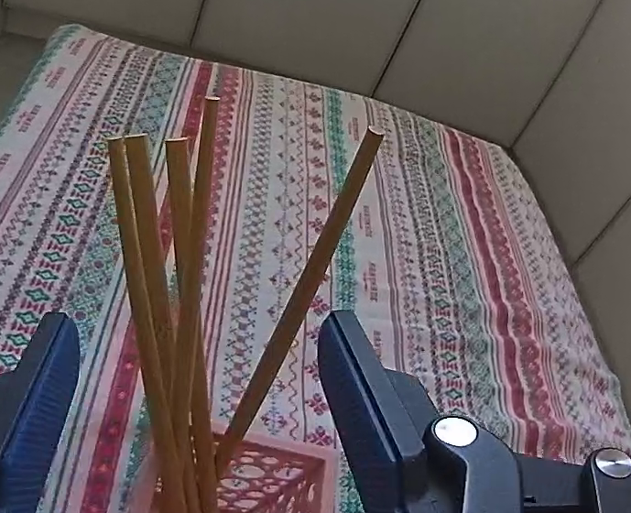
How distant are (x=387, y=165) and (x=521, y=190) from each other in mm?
207

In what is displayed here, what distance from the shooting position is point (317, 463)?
0.231 meters

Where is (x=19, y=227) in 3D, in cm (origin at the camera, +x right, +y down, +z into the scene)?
(-20.4, -1.6, 35.3)

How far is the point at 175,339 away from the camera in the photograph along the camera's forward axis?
18.7cm

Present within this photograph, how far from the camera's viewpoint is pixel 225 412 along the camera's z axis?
1.095ft

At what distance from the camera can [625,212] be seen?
970 mm

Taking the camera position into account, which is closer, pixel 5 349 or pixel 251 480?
pixel 251 480

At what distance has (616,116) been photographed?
1010 millimetres

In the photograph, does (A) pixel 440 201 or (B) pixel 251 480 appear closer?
(B) pixel 251 480

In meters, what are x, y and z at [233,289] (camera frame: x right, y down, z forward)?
(-0.058, 0.024, 0.406)

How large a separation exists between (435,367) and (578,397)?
16.7 centimetres

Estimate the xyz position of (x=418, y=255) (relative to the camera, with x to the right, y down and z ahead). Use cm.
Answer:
(9.6, 0.0, 51.8)

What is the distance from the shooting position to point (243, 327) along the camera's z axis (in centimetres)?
38.8

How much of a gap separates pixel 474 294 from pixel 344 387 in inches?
17.06

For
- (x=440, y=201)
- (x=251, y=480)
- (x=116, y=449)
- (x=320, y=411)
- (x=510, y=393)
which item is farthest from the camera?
(x=440, y=201)

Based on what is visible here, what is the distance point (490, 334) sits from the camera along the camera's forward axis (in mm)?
489

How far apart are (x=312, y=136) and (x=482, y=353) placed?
274 mm

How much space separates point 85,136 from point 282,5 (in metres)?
0.698

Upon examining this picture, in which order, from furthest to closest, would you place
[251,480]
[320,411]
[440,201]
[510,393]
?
[440,201] > [510,393] > [320,411] > [251,480]

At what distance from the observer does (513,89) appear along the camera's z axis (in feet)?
3.956

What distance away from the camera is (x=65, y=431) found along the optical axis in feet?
0.919

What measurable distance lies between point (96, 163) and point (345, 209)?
33.6 cm

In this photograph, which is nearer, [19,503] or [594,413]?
[19,503]
